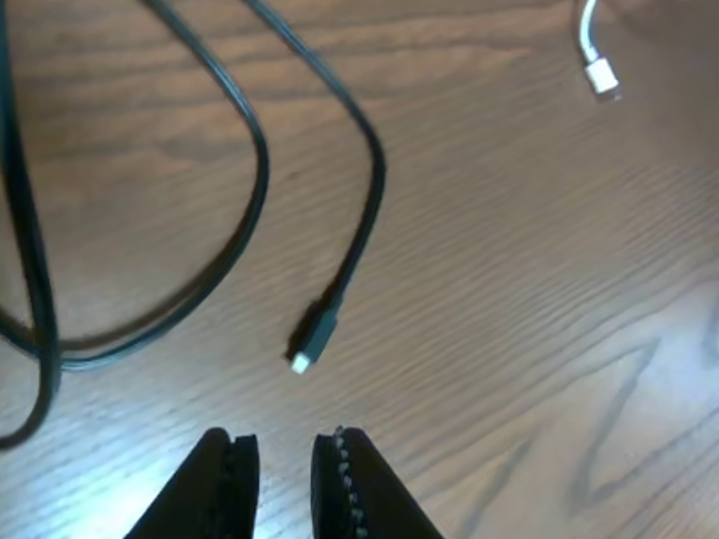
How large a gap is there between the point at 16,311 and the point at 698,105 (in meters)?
0.412

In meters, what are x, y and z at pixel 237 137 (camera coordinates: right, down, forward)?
(-0.049, -0.052, 0.223)

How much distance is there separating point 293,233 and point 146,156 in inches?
2.58

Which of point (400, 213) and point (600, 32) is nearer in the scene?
point (400, 213)

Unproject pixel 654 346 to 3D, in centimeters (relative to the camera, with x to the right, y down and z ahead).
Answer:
(17.0, 4.5, 35.9)

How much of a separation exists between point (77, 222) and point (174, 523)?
0.155 m

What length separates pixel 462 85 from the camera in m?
0.288

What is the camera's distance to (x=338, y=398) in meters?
0.243

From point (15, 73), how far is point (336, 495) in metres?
0.179

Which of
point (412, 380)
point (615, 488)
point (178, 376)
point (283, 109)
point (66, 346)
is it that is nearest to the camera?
point (66, 346)

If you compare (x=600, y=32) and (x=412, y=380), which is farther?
(x=600, y=32)

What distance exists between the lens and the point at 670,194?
0.374 metres

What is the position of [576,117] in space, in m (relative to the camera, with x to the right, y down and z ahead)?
(0.117, -0.084, 0.331)

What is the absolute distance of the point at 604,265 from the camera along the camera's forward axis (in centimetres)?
33.9

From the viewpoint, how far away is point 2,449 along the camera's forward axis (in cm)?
17.4

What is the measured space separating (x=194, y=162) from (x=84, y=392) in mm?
92

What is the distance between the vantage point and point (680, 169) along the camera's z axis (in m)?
0.382

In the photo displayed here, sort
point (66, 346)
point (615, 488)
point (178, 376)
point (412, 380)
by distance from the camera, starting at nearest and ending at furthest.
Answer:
point (66, 346) → point (178, 376) → point (412, 380) → point (615, 488)

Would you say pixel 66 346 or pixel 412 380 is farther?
pixel 412 380

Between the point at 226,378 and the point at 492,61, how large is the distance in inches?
8.10

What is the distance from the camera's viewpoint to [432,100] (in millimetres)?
277

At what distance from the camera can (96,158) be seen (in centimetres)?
19.3

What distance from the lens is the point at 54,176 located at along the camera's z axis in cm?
18.5
